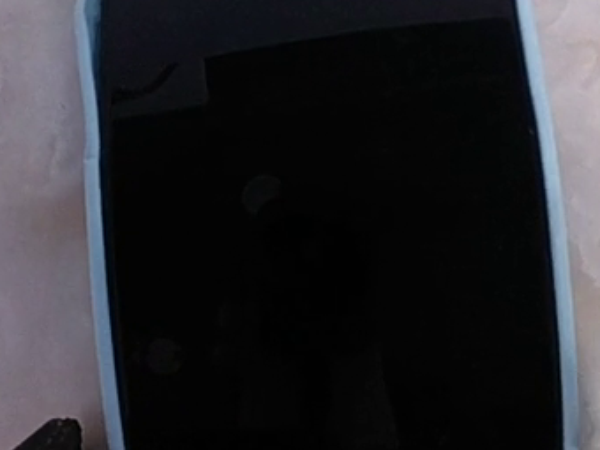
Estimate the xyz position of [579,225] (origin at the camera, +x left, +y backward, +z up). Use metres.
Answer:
(-0.051, -0.106, -0.001)

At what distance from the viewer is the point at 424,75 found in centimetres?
9.6

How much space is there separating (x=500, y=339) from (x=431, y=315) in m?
0.01

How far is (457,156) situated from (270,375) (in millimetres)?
45

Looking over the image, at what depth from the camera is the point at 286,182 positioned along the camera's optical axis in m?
0.10

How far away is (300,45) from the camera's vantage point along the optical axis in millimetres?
97

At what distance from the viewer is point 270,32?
0.10 metres

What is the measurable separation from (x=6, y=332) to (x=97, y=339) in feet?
0.08

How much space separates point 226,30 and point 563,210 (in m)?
0.07

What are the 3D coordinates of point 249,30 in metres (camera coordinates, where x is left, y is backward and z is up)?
(0.008, -0.097, 0.031)

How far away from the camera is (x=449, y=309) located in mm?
94

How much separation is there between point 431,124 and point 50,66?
0.07 m

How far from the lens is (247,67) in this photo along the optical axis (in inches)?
3.81

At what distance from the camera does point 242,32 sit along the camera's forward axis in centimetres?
9.7

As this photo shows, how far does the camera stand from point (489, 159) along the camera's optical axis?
95 mm

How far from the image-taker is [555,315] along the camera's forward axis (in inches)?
3.69

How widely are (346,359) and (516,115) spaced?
47 mm

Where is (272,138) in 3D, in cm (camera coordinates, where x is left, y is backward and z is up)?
(0.4, -9.6, 1.3)
